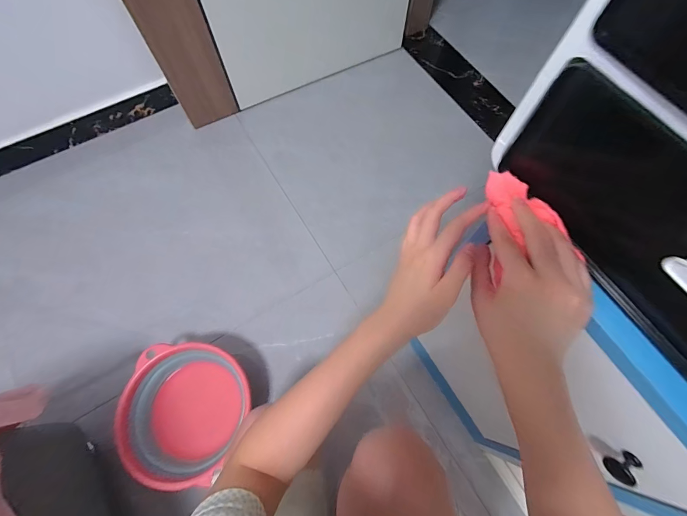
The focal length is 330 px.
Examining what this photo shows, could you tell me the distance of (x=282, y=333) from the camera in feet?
2.866

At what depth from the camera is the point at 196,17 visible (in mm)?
798

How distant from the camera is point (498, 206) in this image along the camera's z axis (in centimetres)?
28.9

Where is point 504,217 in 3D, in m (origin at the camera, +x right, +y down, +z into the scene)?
(0.140, -0.035, 0.283)

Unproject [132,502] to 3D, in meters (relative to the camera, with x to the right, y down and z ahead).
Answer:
(-0.469, 0.543, 0.725)

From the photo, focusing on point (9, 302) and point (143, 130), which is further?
point (143, 130)

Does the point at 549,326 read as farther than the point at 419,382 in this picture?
No

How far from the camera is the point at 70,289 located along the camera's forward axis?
3.143 ft

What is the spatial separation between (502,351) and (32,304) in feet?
3.993

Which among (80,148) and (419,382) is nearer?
(419,382)

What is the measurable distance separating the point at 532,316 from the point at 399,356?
57.0 cm

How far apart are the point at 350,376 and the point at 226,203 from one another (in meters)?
0.870

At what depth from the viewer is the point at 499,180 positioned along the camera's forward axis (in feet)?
0.968

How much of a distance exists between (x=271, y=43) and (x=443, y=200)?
957 mm

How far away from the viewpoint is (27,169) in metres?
1.022

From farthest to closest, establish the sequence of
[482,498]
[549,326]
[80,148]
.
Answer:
1. [80,148]
2. [482,498]
3. [549,326]

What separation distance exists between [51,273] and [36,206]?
219 millimetres

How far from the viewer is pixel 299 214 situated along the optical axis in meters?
0.964

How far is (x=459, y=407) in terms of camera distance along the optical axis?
2.448ft

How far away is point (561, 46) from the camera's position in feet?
0.698

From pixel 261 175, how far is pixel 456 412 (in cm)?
84.9

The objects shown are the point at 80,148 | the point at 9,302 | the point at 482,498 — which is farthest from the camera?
the point at 80,148

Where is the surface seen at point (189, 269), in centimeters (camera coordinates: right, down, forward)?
(-47.5, 3.6, 100.4)
